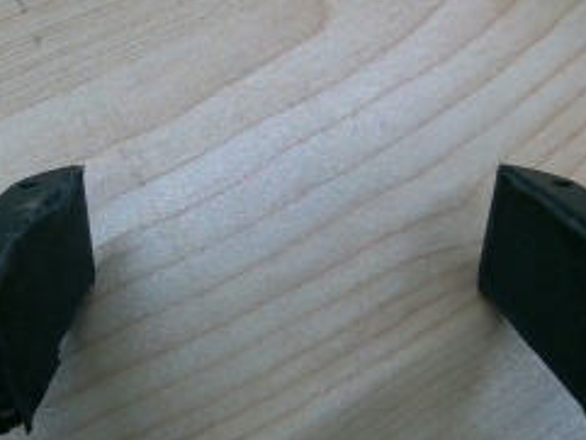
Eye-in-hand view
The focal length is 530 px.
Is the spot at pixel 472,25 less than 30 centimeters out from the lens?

Yep.

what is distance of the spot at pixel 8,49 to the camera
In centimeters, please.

11.8 centimeters.

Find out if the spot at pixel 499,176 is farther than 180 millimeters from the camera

Nope.

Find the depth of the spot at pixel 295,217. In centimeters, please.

10.7 centimeters.

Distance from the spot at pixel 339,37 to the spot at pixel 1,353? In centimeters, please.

10.1 centimeters.

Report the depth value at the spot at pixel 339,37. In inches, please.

5.0 inches.

